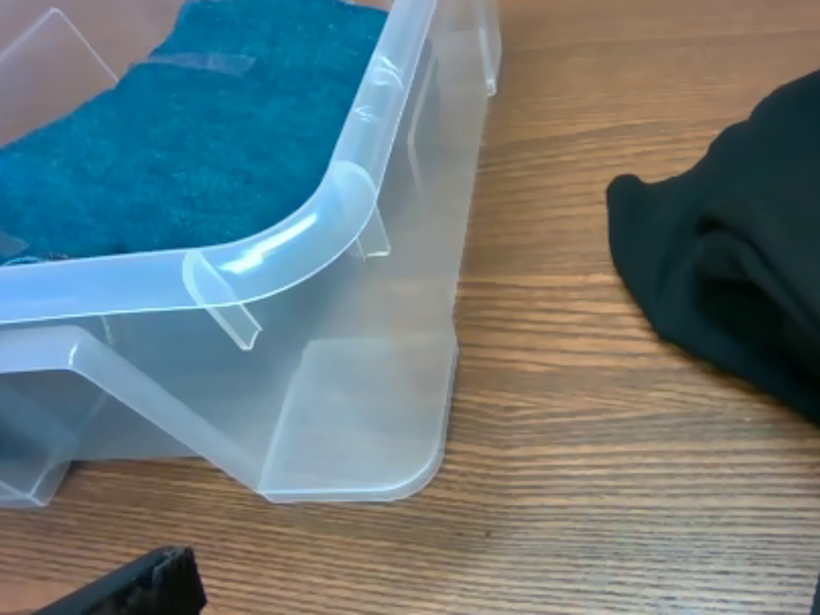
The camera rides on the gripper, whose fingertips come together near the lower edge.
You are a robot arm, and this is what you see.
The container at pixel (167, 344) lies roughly 116 mm from the fingertips.
